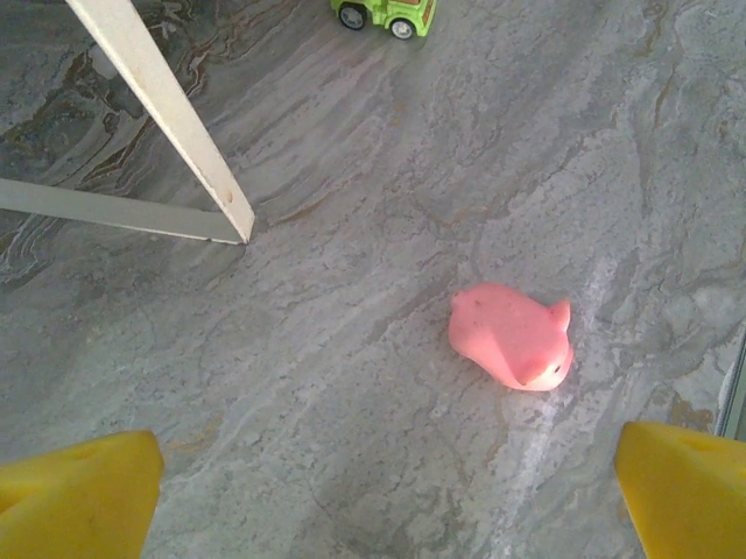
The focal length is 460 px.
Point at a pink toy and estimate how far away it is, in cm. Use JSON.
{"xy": [514, 337], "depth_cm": 15.2}
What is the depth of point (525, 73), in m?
0.212
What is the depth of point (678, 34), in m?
0.225
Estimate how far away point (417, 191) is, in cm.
19.1
